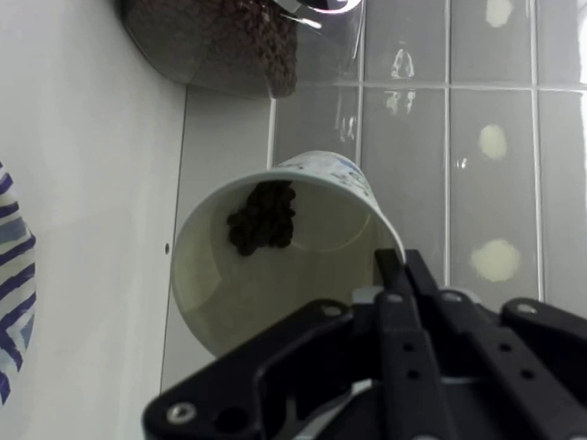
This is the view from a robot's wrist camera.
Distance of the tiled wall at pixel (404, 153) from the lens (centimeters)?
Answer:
50.8
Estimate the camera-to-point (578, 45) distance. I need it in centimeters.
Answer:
50.1
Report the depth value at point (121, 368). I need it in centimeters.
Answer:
38.3
